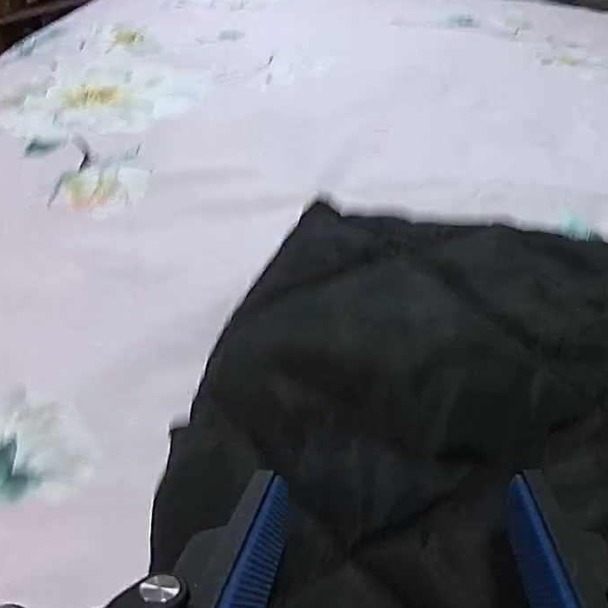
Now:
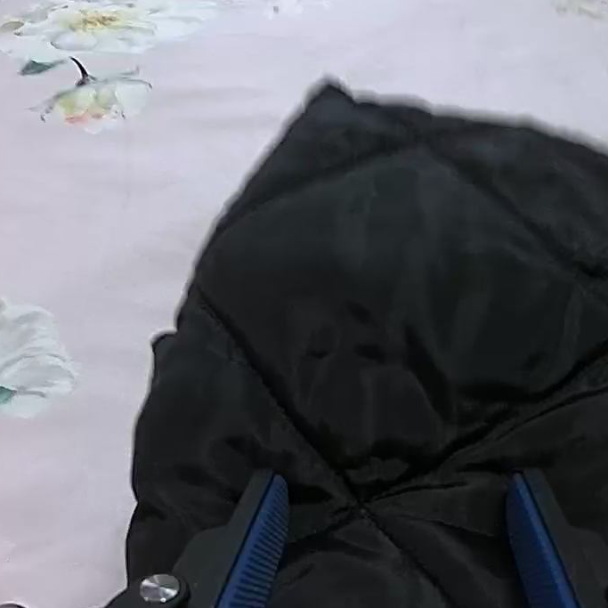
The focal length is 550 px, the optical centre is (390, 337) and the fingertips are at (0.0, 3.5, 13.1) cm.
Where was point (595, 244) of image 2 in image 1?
[560, 330]
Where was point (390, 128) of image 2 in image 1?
[373, 240]
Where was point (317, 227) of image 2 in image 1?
[310, 327]
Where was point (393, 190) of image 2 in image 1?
[376, 295]
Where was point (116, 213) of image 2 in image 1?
[125, 302]
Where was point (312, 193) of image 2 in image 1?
[305, 299]
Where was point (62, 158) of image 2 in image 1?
[71, 245]
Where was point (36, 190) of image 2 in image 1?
[49, 279]
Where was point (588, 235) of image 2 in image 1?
[554, 322]
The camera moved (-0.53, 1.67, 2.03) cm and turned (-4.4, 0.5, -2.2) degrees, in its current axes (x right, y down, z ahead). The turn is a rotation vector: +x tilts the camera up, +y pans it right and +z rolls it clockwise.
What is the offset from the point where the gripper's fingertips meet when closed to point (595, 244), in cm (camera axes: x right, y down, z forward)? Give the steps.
Same point in image 1: (560, 330)
Lens distortion: too large to triangulate
Depth ≈ 14.3 cm
Right of the camera ≈ 5.7 cm
Down from the camera ≈ -2.6 cm
Offset = (right, down, depth) - fingertips = (5.7, -2.6, 14.3) - (0.0, 3.5, 13.1) = (5.7, -6.1, 1.2) cm
Between the fingers? no
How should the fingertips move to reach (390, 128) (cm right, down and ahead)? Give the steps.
Same point in image 1: (373, 240)
Lens distortion: too large to triangulate
Depth ≈ 16.6 cm
Right of the camera ≈ 0.0 cm
Down from the camera ≈ -6.7 cm
Offset = (right, down, depth) - fingertips = (0.0, -6.7, 16.6) - (0.0, 3.5, 13.1) = (0.0, -10.2, 3.5) cm
Between the fingers? no
